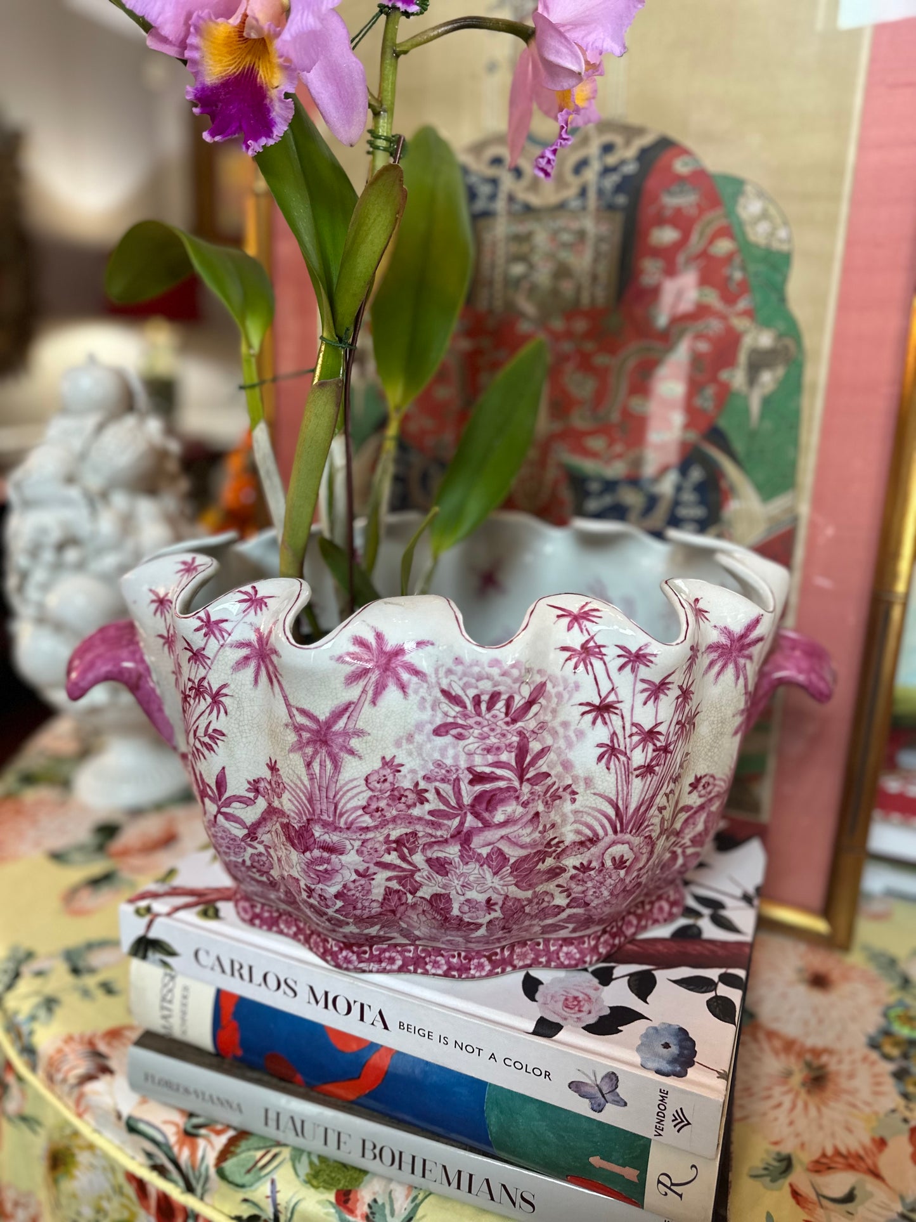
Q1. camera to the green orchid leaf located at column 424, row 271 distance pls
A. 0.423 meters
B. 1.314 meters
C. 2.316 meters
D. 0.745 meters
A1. D. 0.745 meters

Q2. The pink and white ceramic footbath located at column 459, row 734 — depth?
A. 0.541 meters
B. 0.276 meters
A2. A. 0.541 meters

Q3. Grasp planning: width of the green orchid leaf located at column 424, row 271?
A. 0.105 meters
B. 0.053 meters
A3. B. 0.053 meters

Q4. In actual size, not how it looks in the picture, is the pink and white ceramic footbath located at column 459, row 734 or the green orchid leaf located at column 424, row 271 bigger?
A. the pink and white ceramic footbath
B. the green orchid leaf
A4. A. the pink and white ceramic footbath

